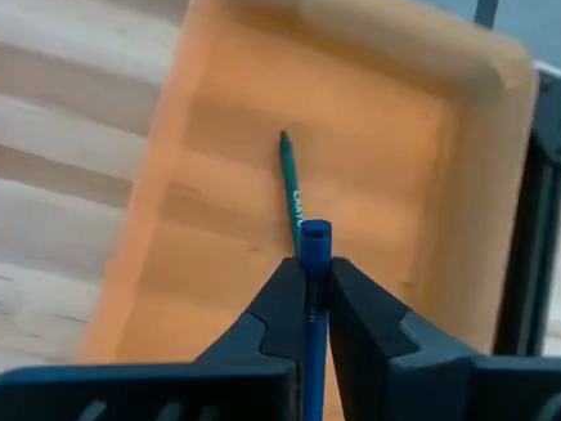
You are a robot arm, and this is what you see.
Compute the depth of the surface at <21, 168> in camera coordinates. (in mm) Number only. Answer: 227
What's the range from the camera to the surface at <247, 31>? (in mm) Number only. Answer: 261
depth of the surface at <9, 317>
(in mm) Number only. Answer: 220
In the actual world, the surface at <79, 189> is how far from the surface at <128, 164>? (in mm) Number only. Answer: 30
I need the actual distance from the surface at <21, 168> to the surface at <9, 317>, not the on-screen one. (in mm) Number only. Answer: 80
